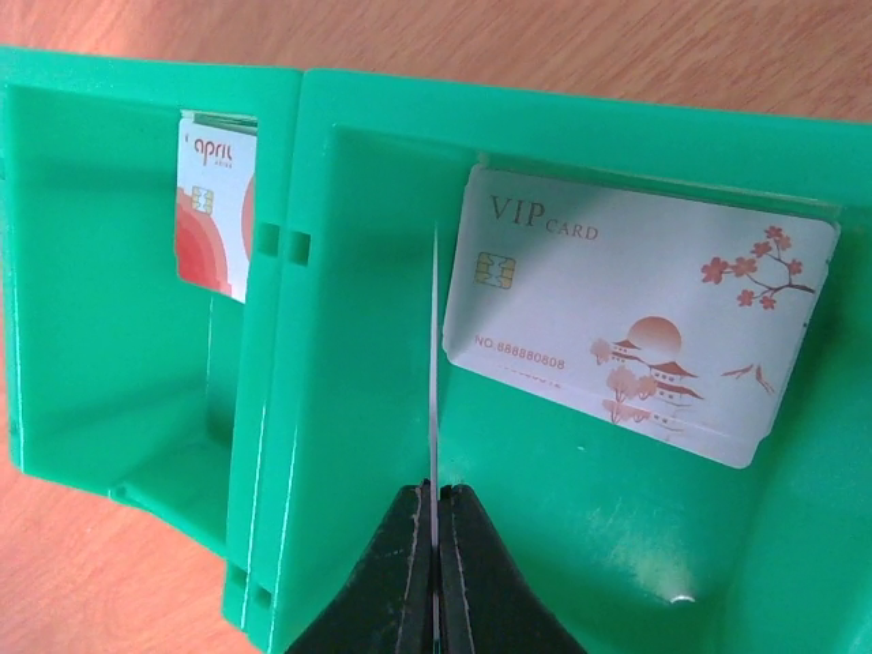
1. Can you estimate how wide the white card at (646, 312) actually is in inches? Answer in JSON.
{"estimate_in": 2.3}
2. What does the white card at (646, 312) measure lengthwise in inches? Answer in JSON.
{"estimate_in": 3.5}
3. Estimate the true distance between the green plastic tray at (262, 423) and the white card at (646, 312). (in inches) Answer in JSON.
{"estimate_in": 3.8}
